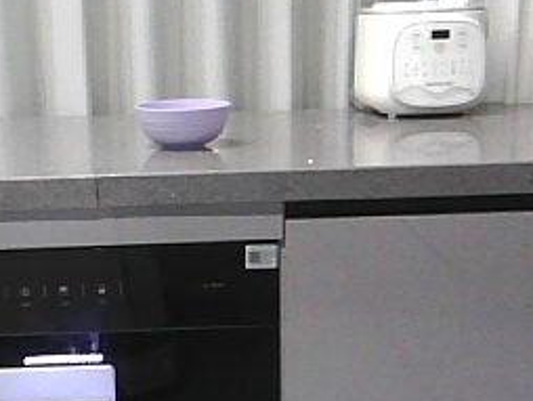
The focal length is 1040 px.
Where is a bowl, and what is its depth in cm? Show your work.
Pixel: (179, 122)
Opposite edges: (139, 123), (225, 123)
Size in the image = 225 - 139 = 86 px
True size ≈ 11.5 cm
Depth = focal length · true size / size in the image = 1040 · 11.5 / 86 = 139.1 cm
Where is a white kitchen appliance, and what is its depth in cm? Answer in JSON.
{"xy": [420, 36], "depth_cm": 161.2}
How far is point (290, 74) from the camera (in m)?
1.826
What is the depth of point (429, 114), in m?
1.676
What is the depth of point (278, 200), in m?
1.250
